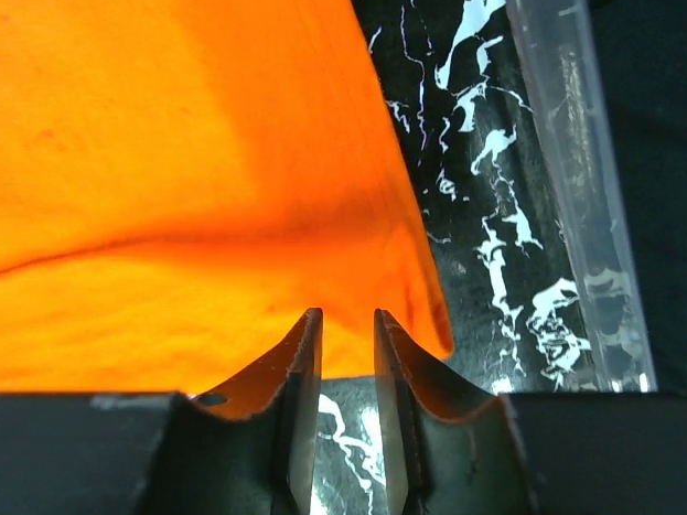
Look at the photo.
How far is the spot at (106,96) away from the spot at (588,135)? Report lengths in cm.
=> Somewhere around 20.2 centimetres.
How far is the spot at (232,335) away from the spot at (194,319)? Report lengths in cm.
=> Somewhere around 2.2 centimetres.
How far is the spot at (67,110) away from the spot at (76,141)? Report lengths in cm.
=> Somewhere around 1.4 centimetres.
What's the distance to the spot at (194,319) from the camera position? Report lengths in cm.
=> The camera is 23.1 centimetres from the spot at (194,319).
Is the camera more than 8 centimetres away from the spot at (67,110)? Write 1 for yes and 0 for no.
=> 1
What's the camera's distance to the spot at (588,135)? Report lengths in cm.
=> 16.8 centimetres.
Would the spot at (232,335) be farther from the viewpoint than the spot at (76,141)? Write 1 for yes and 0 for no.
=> 1
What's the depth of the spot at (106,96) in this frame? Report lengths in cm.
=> Estimated at 18.9 centimetres.
